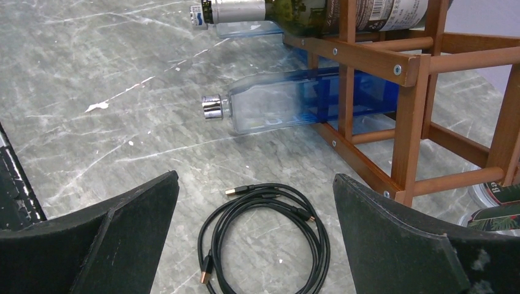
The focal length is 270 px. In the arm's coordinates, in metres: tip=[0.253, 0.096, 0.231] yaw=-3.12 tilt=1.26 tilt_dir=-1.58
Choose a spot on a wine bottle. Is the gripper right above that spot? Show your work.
Wine bottle: pixel (306, 18)
Going straight down, the gripper lands at: (247, 222)
Error right in the image ≈ 0.057 m
Error up in the image ≈ 0.201 m
Image right, in the arm's axes = (cos(yaw), sin(yaw)) = (cos(-3.12), sin(-3.12)) = (-1.000, -0.022)
Image up, in the arm's axes = (-sin(yaw), cos(yaw)) = (0.022, -1.000)
Move = error right · image right + error up · image up = 0.057 · (-1.000, -0.022) + 0.201 · (0.022, -1.000) = (-0.053, -0.202) m
Target = tip + move = (0.253, 0.096) + (-0.053, -0.202) = (0.200, -0.106) m
Length of the move = √((-0.053)² + (-0.202)²) = 0.209 m
Lined up (within 0.02 m)? 0.209 ≥ 0.02, so no
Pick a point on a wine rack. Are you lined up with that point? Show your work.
Wine rack: pixel (488, 51)
Going straight down, the gripper lands at: (247, 222)
Error right in the image ≈ 0.174 m
Error up in the image ≈ 0.100 m
Image right, in the arm's axes = (cos(yaw), sin(yaw)) = (cos(-3.12), sin(-3.12)) = (-1.000, -0.022)
Image up, in the arm's axes = (-sin(yaw), cos(yaw)) = (0.022, -1.000)
Move = error right · image right + error up · image up = 0.174 · (-1.000, -0.022) + 0.100 · (0.022, -1.000) = (-0.172, -0.104) m
Target = tip + move = (0.253, 0.096) + (-0.172, -0.104) = (0.081, -0.008) m
Length of the move = √((-0.172)² + (-0.104)²) = 0.201 m
Lined up (within 0.02 m)? 0.201 ≥ 0.02, so no
